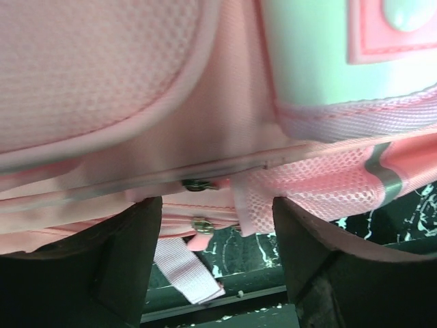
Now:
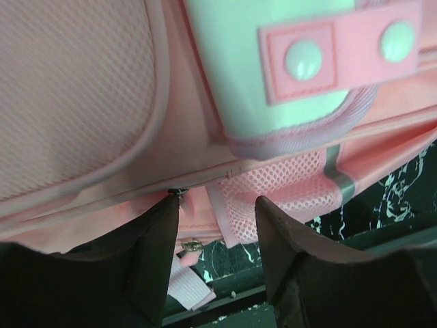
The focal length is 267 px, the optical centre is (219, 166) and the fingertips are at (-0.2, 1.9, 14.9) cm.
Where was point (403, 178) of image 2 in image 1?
out of view
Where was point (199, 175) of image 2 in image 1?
[230, 164]
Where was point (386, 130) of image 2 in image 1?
out of view
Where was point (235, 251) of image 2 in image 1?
[249, 248]
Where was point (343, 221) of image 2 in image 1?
[369, 229]
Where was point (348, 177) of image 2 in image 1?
[395, 174]
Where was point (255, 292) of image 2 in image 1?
[265, 294]
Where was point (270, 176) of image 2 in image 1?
[306, 166]
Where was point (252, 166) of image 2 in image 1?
[297, 157]
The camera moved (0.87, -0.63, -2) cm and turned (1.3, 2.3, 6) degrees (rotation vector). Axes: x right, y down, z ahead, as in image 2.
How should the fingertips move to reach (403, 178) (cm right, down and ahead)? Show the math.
Same point in image 1: out of view, so can't triangulate
Estimated depth ≈ 27.2 cm
Right of the camera ≈ 19.0 cm
Down from the camera ≈ 1.2 cm
Offset = (right, down, depth) - fingertips = (19.0, 1.2, 27.2) - (-0.2, 1.9, 14.9) = (19.2, -0.7, 12.3) cm
Between the fingers? no
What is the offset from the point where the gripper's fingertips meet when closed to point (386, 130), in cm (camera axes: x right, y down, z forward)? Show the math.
Same point in image 1: out of view, so can't triangulate
Estimated depth ≈ 13.4 cm
Right of the camera = (x - centre x) * depth / focal length = (386 - 219) * 13.4 / 267 = 8.4 cm
Down from the camera = (y - centre y) * depth / focal length = (130 - 166) * 13.4 / 267 = -1.8 cm
Offset = (right, down, depth) - fingertips = (8.4, -1.8, 13.4) - (-0.2, 1.9, 14.9) = (8.6, -3.7, -1.5) cm
Between the fingers? no
